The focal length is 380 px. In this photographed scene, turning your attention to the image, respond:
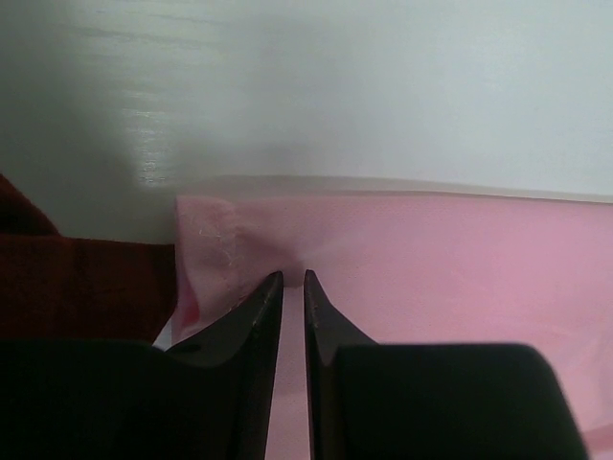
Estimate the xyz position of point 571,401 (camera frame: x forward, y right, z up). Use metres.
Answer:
(0.227, 0.162, -0.102)

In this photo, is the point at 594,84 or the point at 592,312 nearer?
the point at 594,84

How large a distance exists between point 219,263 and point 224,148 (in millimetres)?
43

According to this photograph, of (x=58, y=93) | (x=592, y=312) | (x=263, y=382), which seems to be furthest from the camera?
(x=592, y=312)

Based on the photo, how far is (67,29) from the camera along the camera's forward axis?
11.5 cm

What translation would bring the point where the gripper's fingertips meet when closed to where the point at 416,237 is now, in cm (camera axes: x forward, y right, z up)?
(1.8, 5.5, 1.5)

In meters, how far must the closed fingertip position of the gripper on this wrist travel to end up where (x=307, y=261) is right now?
0.010

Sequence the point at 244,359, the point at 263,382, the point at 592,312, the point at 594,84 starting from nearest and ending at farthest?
the point at 244,359
the point at 263,382
the point at 594,84
the point at 592,312

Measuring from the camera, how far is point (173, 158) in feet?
0.436

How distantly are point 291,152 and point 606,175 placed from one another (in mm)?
164

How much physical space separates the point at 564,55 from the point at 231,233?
16.5cm

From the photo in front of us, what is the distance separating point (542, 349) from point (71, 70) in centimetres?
25.6

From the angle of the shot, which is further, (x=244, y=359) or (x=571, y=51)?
(x=571, y=51)

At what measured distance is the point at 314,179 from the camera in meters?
0.149

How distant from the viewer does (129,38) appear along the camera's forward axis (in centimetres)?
12.0

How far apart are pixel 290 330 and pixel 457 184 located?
9.8cm

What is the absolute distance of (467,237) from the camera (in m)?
0.175

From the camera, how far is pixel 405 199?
0.161m

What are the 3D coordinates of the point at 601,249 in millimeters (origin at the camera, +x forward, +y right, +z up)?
(201, 160, -9)

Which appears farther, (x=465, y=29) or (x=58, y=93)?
(x=465, y=29)

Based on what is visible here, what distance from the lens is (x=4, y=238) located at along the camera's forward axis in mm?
113

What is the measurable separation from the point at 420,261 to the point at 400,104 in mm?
69

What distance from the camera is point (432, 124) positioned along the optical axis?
0.513ft

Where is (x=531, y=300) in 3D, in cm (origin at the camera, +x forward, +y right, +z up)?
(19.7, 11.8, -3.5)

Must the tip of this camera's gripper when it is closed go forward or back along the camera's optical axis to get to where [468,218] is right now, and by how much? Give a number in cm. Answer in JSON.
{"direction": "forward", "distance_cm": 2.3}

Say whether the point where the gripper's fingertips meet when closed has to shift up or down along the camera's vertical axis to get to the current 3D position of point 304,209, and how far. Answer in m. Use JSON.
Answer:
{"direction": "up", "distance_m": 0.026}

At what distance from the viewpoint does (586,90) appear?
0.173 m
